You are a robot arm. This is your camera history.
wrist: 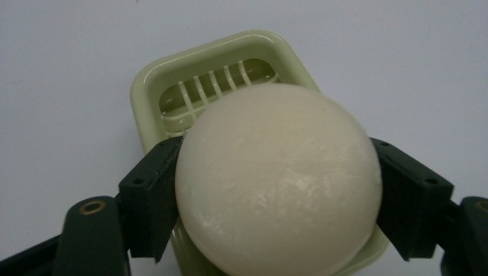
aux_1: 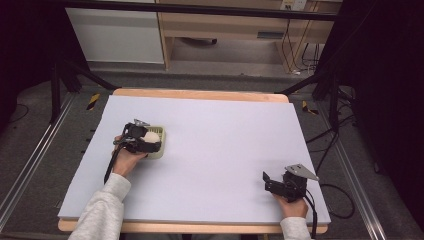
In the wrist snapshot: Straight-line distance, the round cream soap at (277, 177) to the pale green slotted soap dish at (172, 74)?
8.7 cm.
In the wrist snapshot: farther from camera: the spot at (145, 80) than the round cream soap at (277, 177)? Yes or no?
Yes.
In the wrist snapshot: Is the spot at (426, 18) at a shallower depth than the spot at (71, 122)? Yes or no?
No.
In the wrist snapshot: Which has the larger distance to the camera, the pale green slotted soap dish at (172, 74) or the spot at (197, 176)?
The pale green slotted soap dish at (172, 74).
